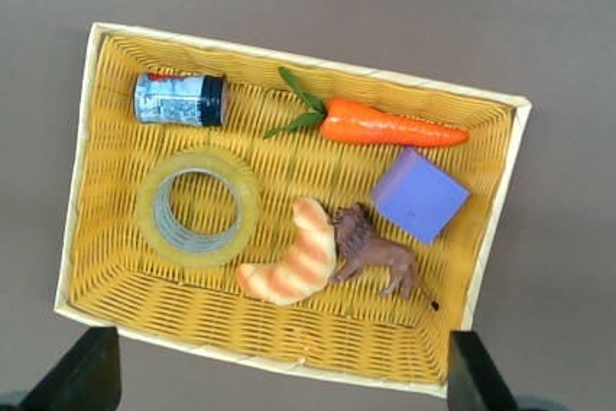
If the tape is tapped gently on its right side as the camera sees it, so it shifts a bit, are the purple block located at 417,196 and the tape further apart or closer together afterwards? Answer: further apart
Is the arm less likely to bump nearby things while moving the tape than while moving the yellow basket located at 356,336? Answer: yes
If you crop this photo from the top edge downward, is the tape the last of the two to be cut away, compared with the carrot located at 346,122? Answer: yes
To slide the tape until it touches the carrot, which way, left or right, must the tape be pushed as seen in the image? Answer: right
If the tape were set centered on the yellow basket located at 356,336, would some of the yellow basket located at 356,336 still show around it when seen from above? Answer: yes
Viewing this photo on a small screen that starts at the top and scrolls down, which of the carrot or the purple block located at 417,196 comes into view first? Answer: the carrot
